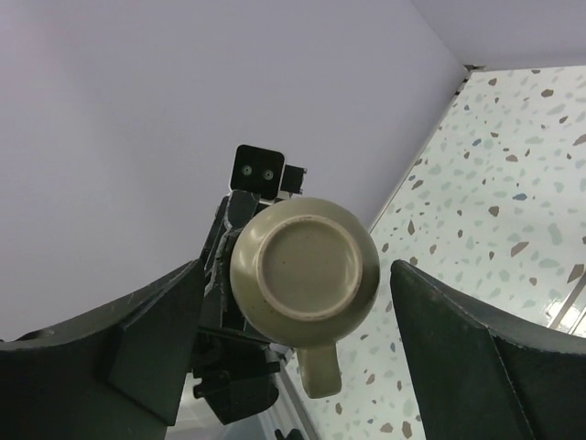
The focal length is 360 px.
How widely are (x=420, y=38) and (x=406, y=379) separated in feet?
2.008

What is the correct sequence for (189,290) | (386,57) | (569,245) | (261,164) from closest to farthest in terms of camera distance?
(189,290) < (261,164) < (569,245) < (386,57)

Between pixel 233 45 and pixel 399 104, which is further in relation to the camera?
pixel 399 104

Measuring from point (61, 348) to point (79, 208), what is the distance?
59.0 cm

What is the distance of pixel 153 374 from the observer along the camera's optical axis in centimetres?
9.9

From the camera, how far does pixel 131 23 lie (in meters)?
0.511

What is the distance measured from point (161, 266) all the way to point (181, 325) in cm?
56.4

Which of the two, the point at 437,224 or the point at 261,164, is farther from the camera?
the point at 437,224

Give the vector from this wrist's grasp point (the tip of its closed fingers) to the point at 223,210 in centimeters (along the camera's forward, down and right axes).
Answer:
(11.3, -2.9, -5.4)

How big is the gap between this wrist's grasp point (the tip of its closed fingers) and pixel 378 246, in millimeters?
562

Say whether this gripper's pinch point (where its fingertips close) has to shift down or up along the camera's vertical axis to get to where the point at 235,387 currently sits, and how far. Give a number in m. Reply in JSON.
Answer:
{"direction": "down", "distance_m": 0.125}

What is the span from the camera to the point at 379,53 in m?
0.665

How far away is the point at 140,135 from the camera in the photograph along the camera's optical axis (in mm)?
563

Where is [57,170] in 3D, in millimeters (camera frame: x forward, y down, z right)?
(537, -82, -366)

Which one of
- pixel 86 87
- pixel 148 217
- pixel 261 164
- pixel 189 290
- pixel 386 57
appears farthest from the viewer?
pixel 386 57

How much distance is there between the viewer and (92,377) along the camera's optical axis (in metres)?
0.071

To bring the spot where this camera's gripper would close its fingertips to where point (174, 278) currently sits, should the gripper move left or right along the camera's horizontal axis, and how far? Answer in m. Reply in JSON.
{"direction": "left", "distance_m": 0.041}

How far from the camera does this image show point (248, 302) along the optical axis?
134 millimetres

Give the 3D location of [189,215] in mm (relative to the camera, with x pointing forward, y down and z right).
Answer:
(635, -17, -194)

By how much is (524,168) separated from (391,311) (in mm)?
296

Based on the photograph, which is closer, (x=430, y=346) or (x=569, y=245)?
(x=430, y=346)

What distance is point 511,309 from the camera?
0.451 metres

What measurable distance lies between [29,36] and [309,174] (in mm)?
465

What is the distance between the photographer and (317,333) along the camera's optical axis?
0.430 feet

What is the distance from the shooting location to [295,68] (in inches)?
24.31

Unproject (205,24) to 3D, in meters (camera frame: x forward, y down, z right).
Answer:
(0.545, -0.307, -0.145)

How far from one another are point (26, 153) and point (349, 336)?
23.14 inches
